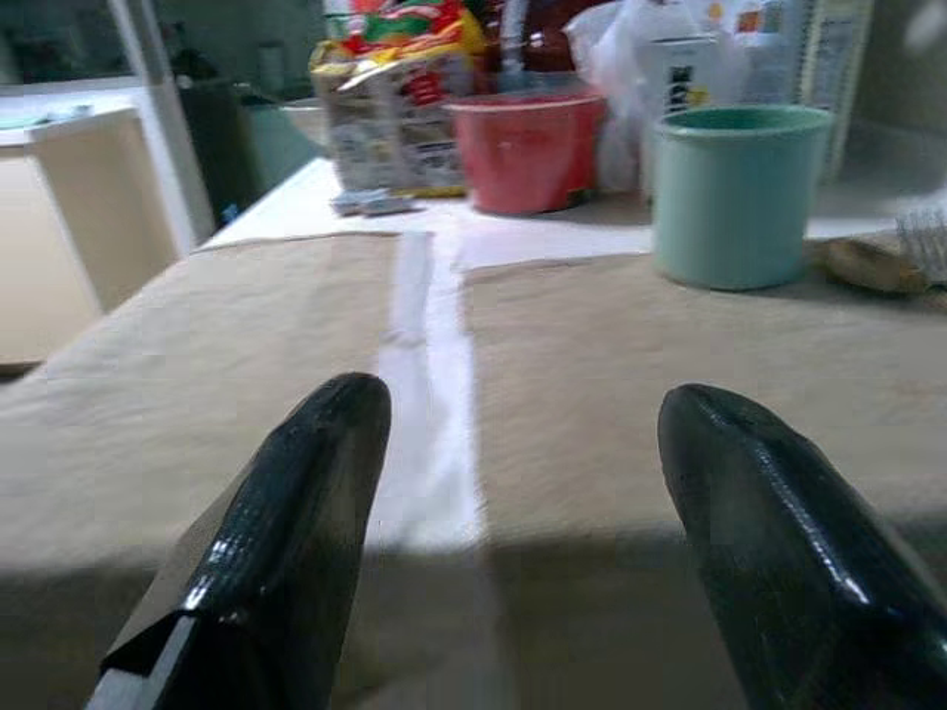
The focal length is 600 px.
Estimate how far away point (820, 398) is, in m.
0.208
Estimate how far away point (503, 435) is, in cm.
20.4
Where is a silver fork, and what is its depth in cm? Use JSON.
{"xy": [922, 230], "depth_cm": 33.9}
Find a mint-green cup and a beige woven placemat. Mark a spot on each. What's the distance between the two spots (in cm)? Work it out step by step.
Mint-green cup: pixel (725, 244), depth ≈ 28.2 cm
Beige woven placemat: pixel (583, 343), depth ≈ 25.8 cm
Gap across the image ≈ 8.6 cm
Depth gap = 28.2 − 25.8 = 2.4 cm
Straight-line distance = √(gap across the image² + depth gap²) = √(8.6² + 2.4²) = 8.9 cm
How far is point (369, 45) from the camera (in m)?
0.510
